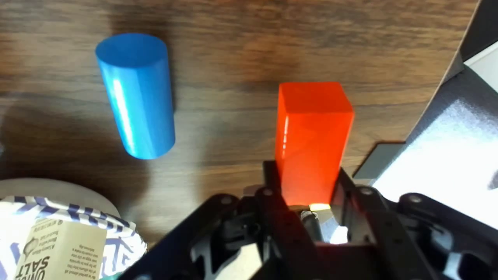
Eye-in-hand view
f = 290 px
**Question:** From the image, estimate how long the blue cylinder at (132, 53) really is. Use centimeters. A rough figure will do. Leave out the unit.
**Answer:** 6

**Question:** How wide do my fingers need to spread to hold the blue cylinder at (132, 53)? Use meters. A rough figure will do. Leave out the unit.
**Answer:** 0.03

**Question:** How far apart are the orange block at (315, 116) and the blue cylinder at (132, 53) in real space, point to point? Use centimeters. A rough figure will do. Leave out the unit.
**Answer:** 8

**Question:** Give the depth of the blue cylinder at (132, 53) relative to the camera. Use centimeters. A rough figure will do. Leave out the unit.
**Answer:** 12

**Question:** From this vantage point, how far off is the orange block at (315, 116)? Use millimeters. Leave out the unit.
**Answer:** 117

